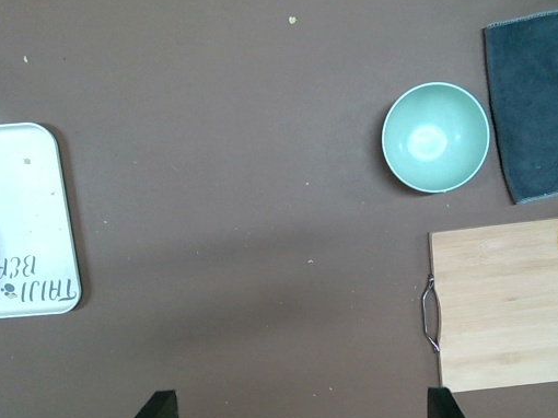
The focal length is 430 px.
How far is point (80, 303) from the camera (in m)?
0.603
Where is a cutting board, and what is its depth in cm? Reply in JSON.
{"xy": [522, 305], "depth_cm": 59.6}
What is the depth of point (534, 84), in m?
0.557
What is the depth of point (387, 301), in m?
0.603
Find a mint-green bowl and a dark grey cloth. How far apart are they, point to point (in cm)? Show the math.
Mint-green bowl: pixel (434, 127), depth ≈ 55.9 cm
Dark grey cloth: pixel (534, 67), depth ≈ 55.4 cm
Offset across the image ≈ 15.3 cm
Depth offset = 55.9 − 55.4 = 0.5 cm
Total distance = √(offset across the image² + depth offset²) = √(15.3² + 0.5²) = 15.3 cm
